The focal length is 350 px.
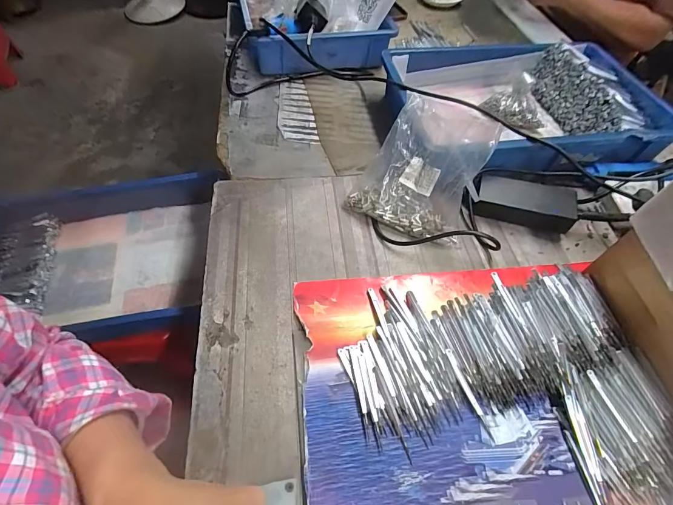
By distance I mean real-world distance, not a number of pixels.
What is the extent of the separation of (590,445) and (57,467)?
0.443 metres

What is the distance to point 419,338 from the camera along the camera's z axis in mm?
383

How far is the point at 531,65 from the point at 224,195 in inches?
24.54

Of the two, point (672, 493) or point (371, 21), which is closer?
point (672, 493)

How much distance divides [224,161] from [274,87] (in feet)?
0.697

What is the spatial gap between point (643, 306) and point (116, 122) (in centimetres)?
172.7

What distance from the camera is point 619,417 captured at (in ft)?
1.124

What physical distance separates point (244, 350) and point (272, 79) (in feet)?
1.734

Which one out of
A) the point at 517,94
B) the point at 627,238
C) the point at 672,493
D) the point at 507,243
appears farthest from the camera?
the point at 517,94

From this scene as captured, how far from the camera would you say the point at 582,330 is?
0.380 meters

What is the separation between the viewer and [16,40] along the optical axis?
5.410 ft

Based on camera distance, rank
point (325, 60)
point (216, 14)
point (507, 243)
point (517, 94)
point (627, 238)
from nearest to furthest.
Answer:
point (627, 238) < point (507, 243) < point (517, 94) < point (325, 60) < point (216, 14)

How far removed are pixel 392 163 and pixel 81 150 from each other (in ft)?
4.652

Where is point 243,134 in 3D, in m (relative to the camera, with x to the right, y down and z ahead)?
(-0.156, -0.197, 0.581)

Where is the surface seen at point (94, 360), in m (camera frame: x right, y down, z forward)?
(-0.215, 0.096, 0.309)

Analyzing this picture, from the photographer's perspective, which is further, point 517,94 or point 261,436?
point 517,94

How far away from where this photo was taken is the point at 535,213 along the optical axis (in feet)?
1.555

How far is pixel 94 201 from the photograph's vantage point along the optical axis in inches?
25.51

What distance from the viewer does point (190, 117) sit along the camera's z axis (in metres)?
1.505

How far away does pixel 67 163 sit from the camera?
4.502 feet

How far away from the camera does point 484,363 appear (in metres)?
0.366

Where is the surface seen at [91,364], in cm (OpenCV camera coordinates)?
(-21.5, 9.8, 30.4)

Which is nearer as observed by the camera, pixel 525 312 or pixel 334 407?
pixel 334 407
